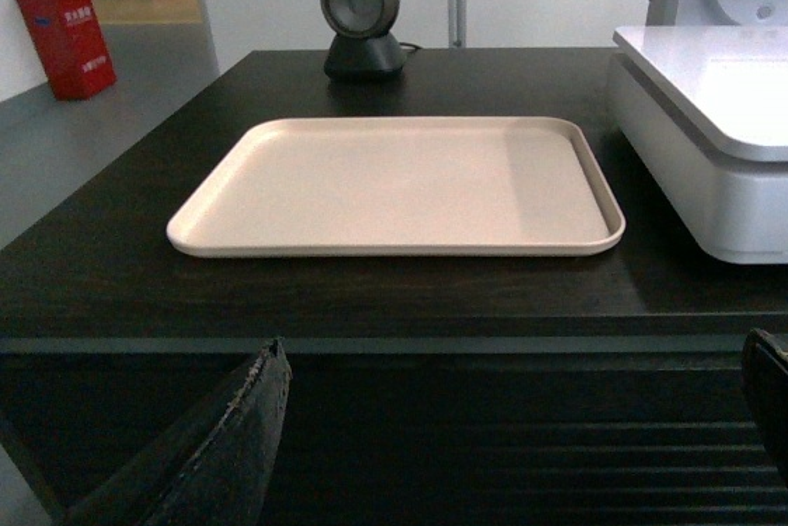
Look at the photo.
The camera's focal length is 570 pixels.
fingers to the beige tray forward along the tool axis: 0.325 m
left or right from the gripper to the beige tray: Left
